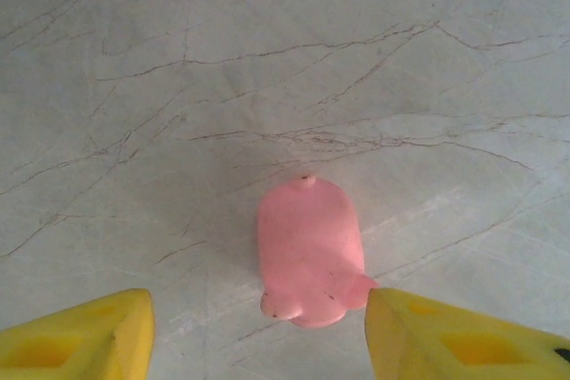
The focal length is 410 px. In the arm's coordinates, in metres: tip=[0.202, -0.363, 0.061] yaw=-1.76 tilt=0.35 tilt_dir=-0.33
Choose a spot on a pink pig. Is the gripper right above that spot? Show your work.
Pink pig: pixel (309, 249)
Spot straight below the gripper: (253, 260)
Offset right in the picture ≈ 0.015 m
Offset up in the picture ≈ 0.006 m
Picture right, in the arm's axes = (cos(yaw), sin(yaw)) = (cos(-1.76), sin(-1.76)) = (-0.188, -0.982)
Picture up, in the arm's axes = (-sin(yaw), cos(yaw)) = (0.982, -0.188)
Move = offset right × picture right + offset up × picture up = 0.015 × (-0.188, -0.982) + 0.006 × (0.982, -0.188) = (0.003, -0.016) m
New position = tip + move = (0.202, -0.363) + (0.003, -0.016) = (0.205, -0.379) m
Length of the move = √(0.003² + (-0.016)²) = 0.016 m
Lined up (within 0.02 m)? 0.016 < 0.02, so yes
